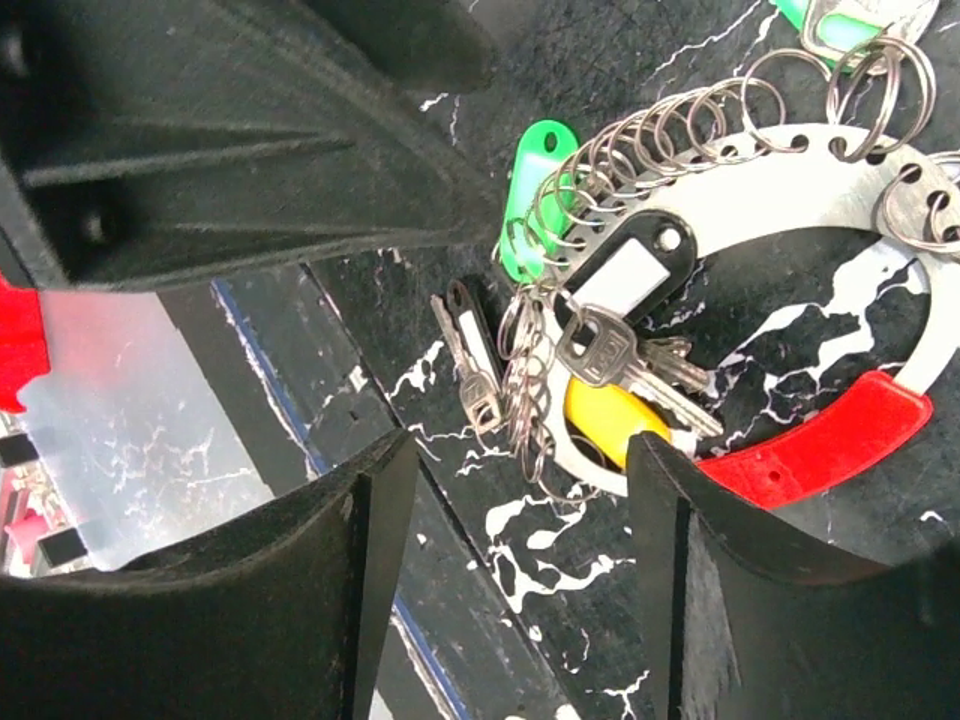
**Question:** Sliding a ruler held flat across the picture from its top edge downward, which of the white tag @ <632, 273> or the green key @ <548, 143> does the ruler reach first?
**Answer:** The green key.

**Question:** To centre the white tag @ <632, 273>, which direction would be productive to pan, right or left?
**Answer:** Right.

**Question:** On a centred gripper, which side is a bumper pad against the white tag @ <632, 273> least needed, left or right?
**Answer:** Left.

